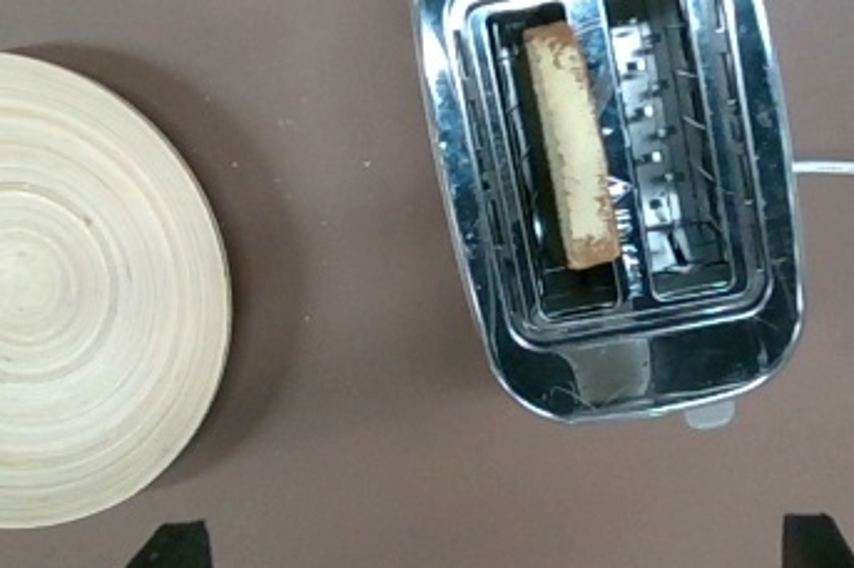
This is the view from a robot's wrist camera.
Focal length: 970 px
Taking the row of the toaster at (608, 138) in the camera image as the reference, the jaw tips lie below it.
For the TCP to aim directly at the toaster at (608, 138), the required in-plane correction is 3.4 cm right and 4.8 cm up.
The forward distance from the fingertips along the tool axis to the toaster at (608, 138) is 27.9 cm.
